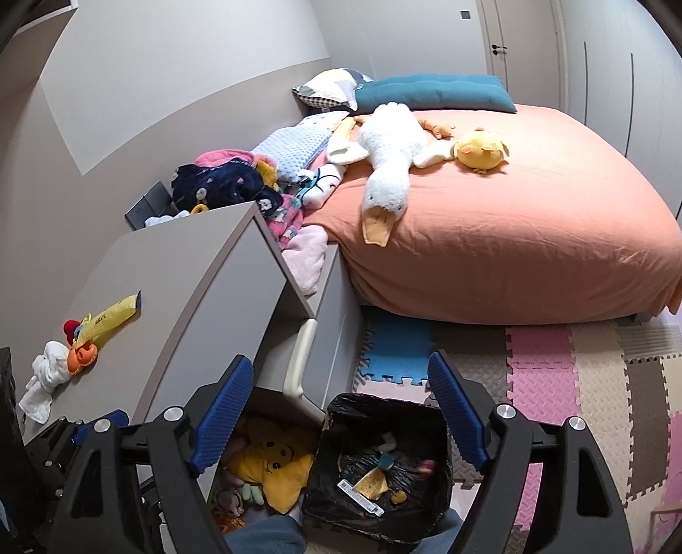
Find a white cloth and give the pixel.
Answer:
(44, 379)

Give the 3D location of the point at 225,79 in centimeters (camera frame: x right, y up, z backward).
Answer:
(-51.2, 89.0, -91.0)

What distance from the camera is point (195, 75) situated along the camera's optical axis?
74.5cm

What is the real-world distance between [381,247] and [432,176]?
350 mm

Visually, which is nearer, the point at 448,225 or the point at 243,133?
the point at 448,225

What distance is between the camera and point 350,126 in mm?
1389

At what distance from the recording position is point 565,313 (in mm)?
748

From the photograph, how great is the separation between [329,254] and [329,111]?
1315mm

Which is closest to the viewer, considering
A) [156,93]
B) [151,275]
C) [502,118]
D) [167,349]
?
[167,349]

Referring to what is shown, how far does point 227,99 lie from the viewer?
0.944m

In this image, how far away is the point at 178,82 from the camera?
0.677m

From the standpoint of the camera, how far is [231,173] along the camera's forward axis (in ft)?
2.062

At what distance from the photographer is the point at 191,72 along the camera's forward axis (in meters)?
0.720

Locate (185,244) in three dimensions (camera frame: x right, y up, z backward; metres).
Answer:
(-0.253, 0.055, -0.393)

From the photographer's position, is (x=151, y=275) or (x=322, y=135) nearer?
(x=151, y=275)

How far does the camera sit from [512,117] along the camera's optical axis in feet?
3.968

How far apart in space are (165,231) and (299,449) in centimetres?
72.4

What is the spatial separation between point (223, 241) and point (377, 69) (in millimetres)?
2714
